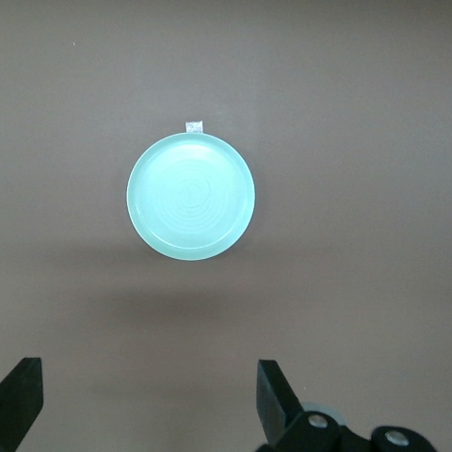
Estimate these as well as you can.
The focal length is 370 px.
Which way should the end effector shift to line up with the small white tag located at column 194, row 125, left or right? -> Right.
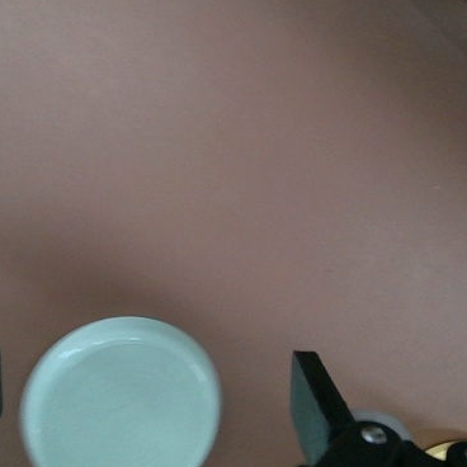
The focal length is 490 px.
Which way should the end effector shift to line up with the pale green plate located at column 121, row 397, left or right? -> Left.
